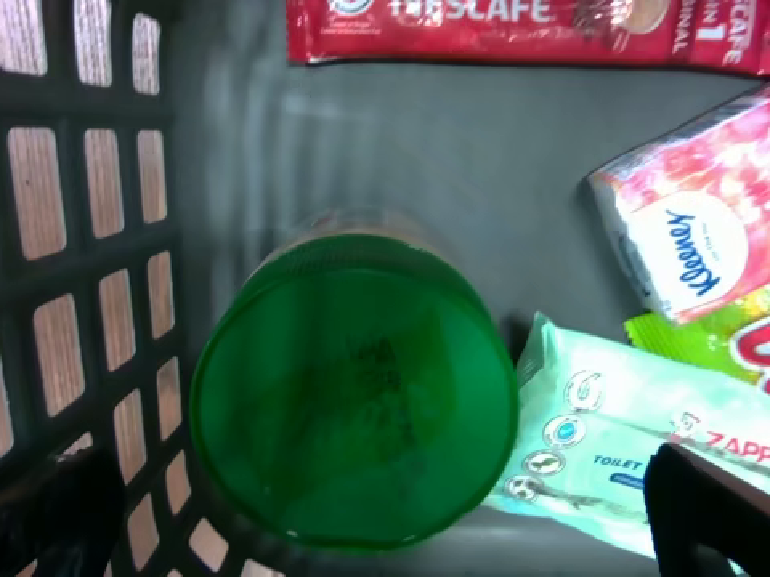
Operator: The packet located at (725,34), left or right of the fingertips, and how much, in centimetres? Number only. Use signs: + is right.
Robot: 10.0
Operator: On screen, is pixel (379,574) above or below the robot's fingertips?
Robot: below
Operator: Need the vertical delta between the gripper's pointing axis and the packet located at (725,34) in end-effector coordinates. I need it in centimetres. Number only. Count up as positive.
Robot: 7.3
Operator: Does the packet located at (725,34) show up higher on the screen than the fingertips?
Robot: yes
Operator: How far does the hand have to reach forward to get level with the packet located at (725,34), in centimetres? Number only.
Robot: 10.0
